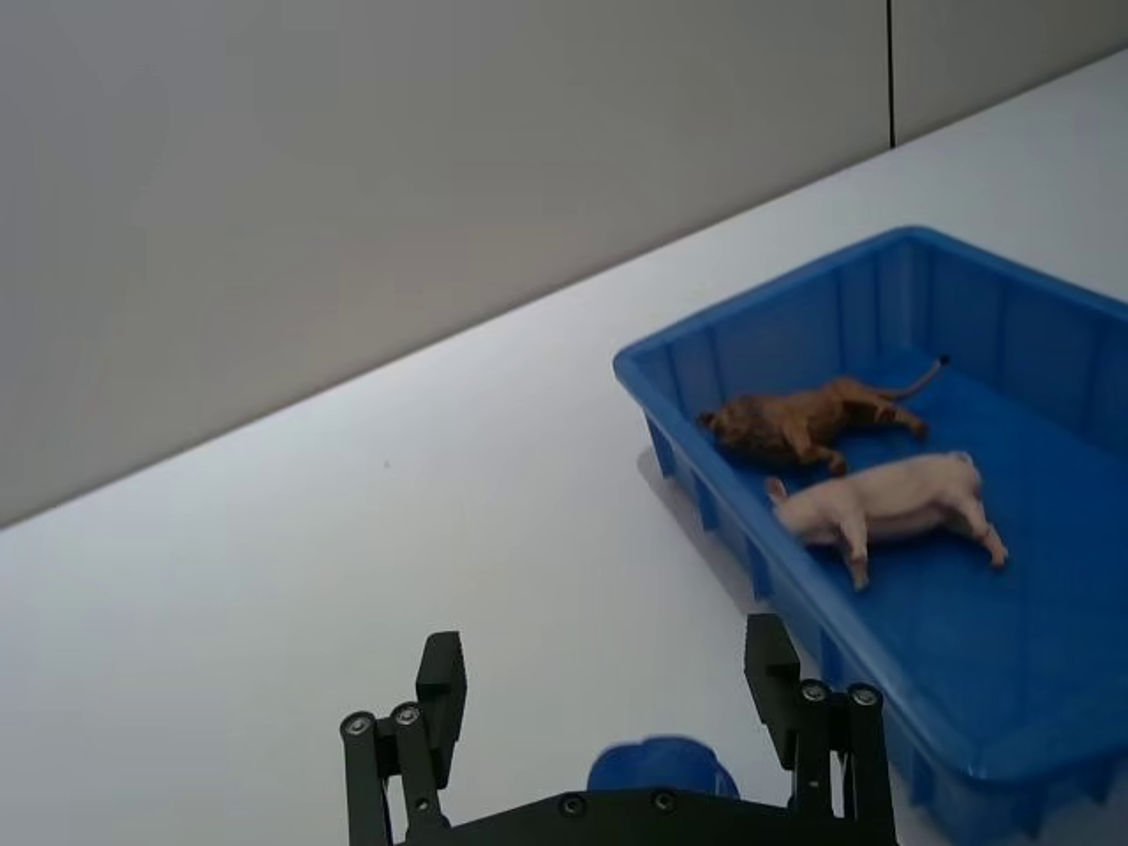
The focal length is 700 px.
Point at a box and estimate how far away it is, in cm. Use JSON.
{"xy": [776, 318], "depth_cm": 34.1}
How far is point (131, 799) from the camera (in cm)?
27.5
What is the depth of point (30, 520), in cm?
47.6
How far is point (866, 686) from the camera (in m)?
0.153
